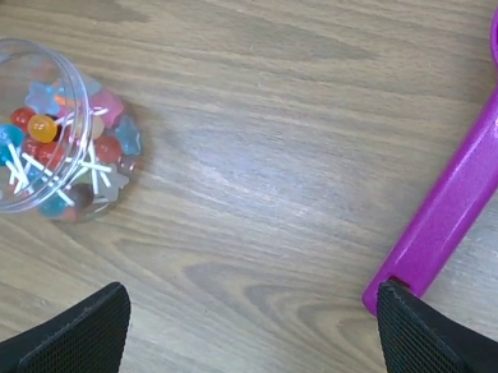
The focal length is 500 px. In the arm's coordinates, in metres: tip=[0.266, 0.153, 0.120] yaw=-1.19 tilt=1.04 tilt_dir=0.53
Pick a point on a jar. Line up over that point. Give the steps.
Jar: pixel (32, 137)
Spot straight below the gripper: (313, 295)
Error right in the picture: about -0.143 m
Error up in the picture: about 0.085 m
Picture right, in the arm's axes = (cos(yaw), sin(yaw)) = (cos(-1.19), sin(-1.19)) = (0.372, -0.928)
Picture up, in the arm's axes = (-sin(yaw), cos(yaw)) = (0.928, 0.372)
Move = error right * picture right + error up * picture up = -0.143 * (0.372, -0.928) + 0.085 * (0.928, 0.372) = (0.026, 0.164) m
Goal = tip + move = (0.266, 0.153) + (0.026, 0.164) = (0.292, 0.317) m
Length of the move = sqrt(0.026^2 + 0.164^2) = 0.166 m
Lined up before moving (within 0.02 m)? 0.166 >= 0.02, so no
